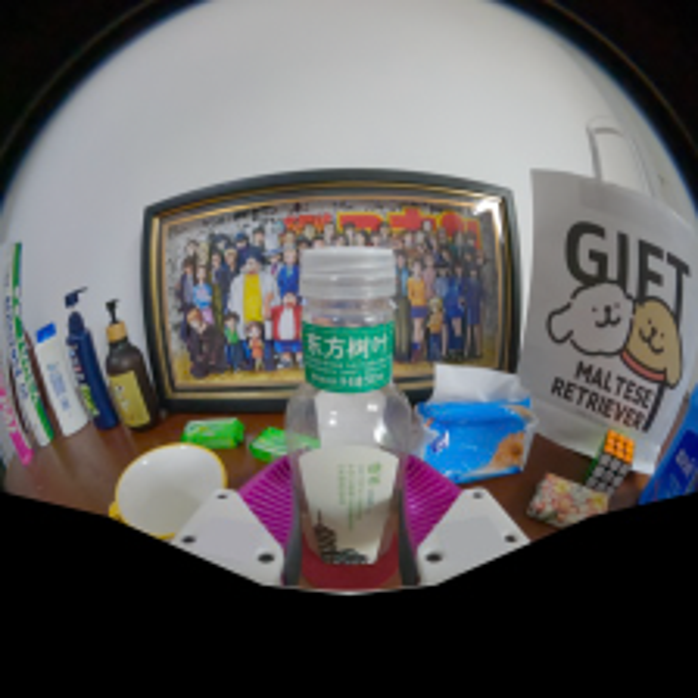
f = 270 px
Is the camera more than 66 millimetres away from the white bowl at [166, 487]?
Yes.
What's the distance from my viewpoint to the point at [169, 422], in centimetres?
The point at [169, 422] lies at roughly 34.7 centimetres from the camera.
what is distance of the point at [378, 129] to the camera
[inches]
Measured from the camera, the point at [378, 129] is 13.1 inches away.
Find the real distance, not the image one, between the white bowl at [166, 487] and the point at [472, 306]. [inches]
Straight-line distance, the white bowl at [166, 487] to the point at [472, 306]: 17.2 inches.
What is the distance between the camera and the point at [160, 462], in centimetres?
The distance from the camera to the point at [160, 462] is 16.4 centimetres.
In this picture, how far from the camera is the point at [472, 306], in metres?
The estimated depth of the point at [472, 306] from the camera is 0.383 metres.
